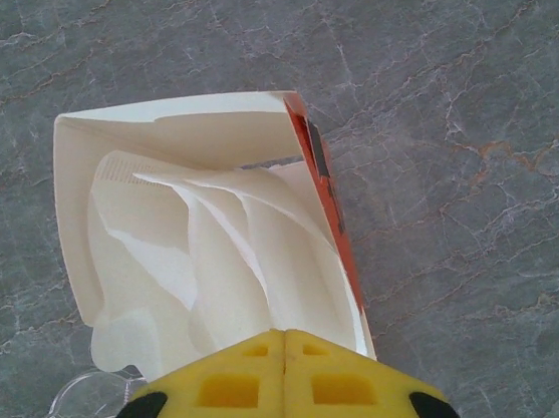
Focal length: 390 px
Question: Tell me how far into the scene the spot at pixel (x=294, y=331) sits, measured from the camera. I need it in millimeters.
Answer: In this image, the depth of the spot at pixel (x=294, y=331) is roughly 89 mm.

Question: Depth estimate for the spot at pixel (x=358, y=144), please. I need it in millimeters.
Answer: Relative to the camera, the spot at pixel (x=358, y=144) sits at a depth of 207 mm.

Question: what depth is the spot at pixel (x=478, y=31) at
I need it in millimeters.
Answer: The spot at pixel (x=478, y=31) is at a depth of 206 mm.

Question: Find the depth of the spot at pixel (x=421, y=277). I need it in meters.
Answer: The spot at pixel (x=421, y=277) lies at roughly 0.203 m from the camera.

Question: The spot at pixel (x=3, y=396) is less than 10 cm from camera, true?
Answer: No

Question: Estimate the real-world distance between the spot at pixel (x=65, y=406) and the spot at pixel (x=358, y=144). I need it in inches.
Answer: The spot at pixel (x=358, y=144) lies at a distance from the spot at pixel (x=65, y=406) of about 8.2 in.

